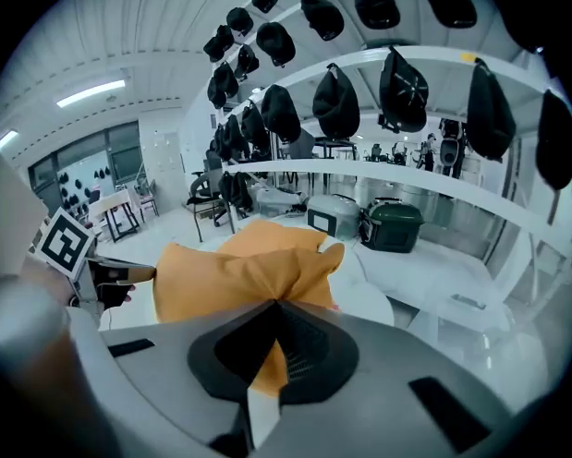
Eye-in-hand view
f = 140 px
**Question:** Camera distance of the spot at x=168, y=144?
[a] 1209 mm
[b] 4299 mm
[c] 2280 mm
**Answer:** [c]

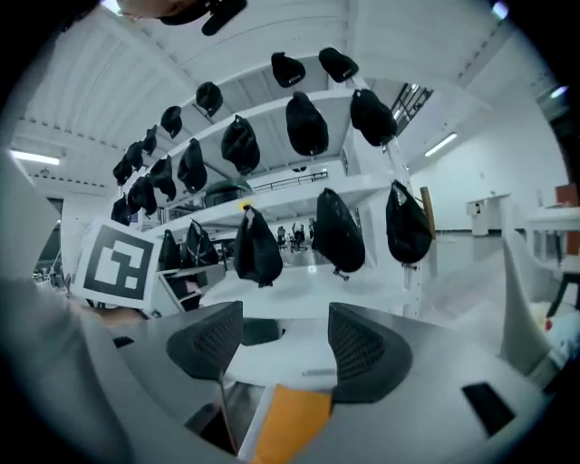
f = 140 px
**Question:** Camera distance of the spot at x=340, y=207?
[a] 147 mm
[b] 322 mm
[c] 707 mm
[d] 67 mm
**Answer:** [b]

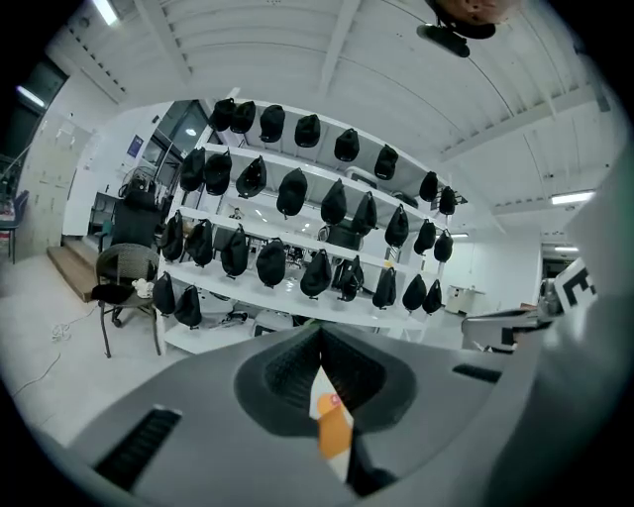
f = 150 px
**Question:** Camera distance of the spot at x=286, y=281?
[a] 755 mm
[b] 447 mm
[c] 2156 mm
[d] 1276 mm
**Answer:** [d]

